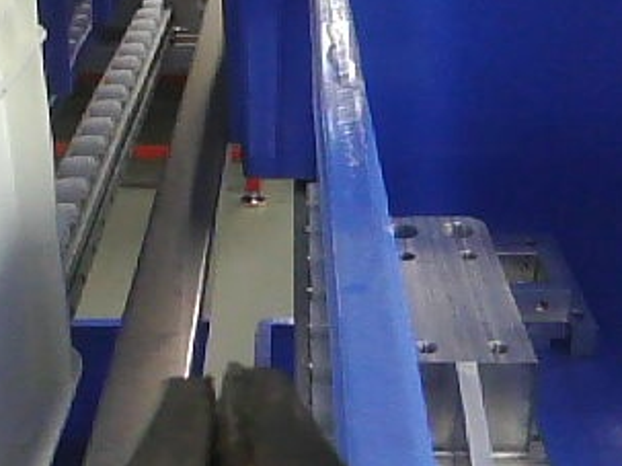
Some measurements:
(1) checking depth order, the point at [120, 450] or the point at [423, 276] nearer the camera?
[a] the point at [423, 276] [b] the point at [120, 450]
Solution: b
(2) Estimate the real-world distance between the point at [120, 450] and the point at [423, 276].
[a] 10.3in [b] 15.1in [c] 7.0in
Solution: c
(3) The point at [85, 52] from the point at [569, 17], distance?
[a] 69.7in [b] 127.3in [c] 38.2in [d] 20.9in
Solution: d
